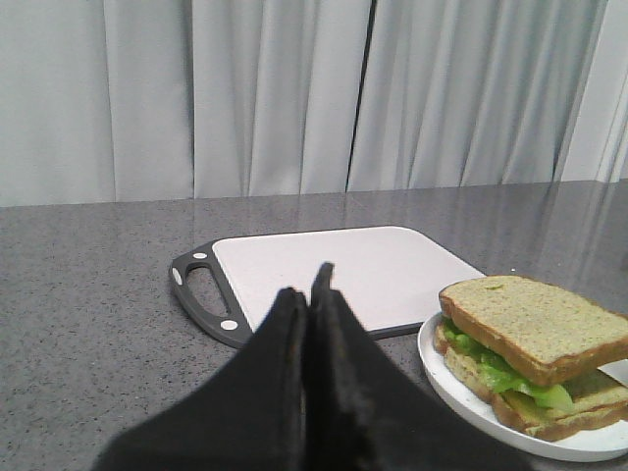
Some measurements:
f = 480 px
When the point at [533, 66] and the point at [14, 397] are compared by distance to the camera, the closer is the point at [14, 397].
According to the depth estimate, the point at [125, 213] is 0.696 m from the camera.
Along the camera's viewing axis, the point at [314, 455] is 0.086 m out.
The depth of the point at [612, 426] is 0.362 m.
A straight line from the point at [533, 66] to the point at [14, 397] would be 0.993 m long.
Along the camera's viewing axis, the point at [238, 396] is 0.070 m out.
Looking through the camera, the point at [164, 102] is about 0.709 m away.
